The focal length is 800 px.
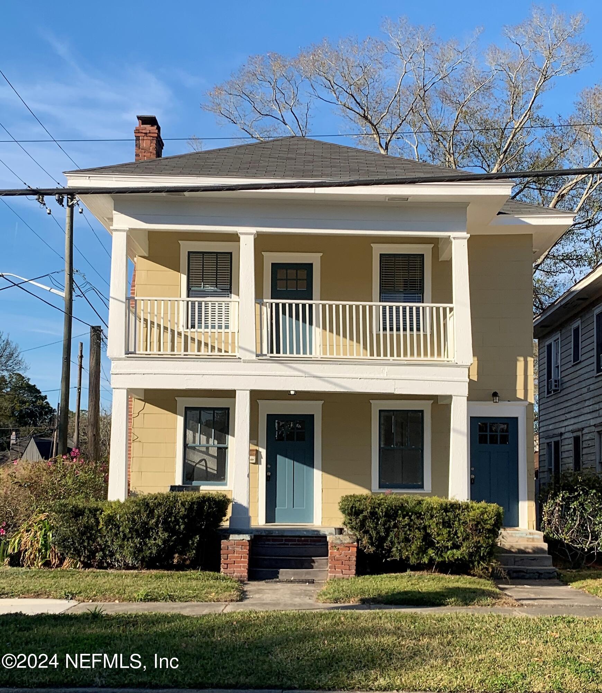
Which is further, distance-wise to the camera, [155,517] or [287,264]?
[287,264]

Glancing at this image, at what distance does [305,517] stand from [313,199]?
232 inches

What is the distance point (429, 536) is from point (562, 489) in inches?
155

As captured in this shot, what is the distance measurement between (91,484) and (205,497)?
304 centimetres

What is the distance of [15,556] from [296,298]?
6844 mm

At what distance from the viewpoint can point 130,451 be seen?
1535 cm

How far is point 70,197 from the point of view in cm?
1811

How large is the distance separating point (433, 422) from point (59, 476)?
7.06 m

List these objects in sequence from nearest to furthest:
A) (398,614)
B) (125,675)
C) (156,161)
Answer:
1. (125,675)
2. (398,614)
3. (156,161)

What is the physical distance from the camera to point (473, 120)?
94.0 feet

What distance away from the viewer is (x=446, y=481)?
15.2 m

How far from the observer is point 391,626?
797 cm

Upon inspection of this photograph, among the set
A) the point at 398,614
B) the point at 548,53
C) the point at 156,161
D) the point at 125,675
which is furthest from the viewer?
the point at 548,53

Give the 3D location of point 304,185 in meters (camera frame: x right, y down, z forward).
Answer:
(0.04, -2.03, 10.06)

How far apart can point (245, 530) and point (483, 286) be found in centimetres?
665

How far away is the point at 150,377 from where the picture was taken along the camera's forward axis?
13367 mm

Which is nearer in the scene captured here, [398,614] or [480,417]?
[398,614]

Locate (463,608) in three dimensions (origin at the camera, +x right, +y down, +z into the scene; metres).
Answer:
(1.93, 3.11, 9.49)

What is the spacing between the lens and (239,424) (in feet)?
43.5

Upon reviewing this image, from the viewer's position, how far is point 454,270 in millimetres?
13797

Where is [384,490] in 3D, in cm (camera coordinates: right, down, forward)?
(159, 273, 1515)

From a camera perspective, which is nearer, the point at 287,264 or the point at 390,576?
the point at 390,576

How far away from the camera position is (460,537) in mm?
11859
